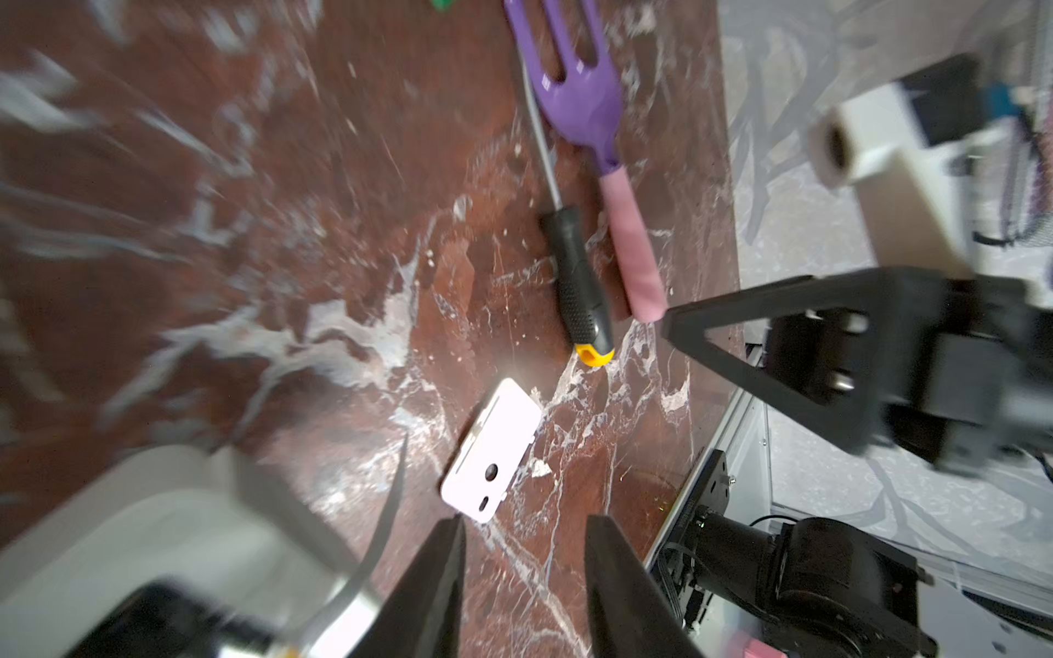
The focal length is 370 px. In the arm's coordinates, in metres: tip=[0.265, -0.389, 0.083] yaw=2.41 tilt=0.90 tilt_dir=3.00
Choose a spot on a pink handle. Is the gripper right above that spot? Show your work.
Pink handle: pixel (645, 291)
Going straight down, the gripper lands at: (390, 461)
Error right in the image ~ 0.174 m
Error up in the image ~ 0.071 m
Image right, in the arm's axes = (cos(yaw), sin(yaw)) = (cos(2.41), sin(2.41)) = (-0.744, 0.668)
Image up, in the arm's axes = (-sin(yaw), cos(yaw)) = (-0.668, -0.744)
Move = error right * image right + error up * image up = 0.174 * (-0.744, 0.668) + 0.071 * (-0.668, -0.744) = (-0.177, 0.063) m
New position = tip + move = (0.265, -0.389) + (-0.177, 0.063) = (0.088, -0.326) m
Length of the move = sqrt((-0.177)**2 + 0.063**2) = 0.188 m
Lined up (within 0.02 m)? 0.188 >= 0.02, so no
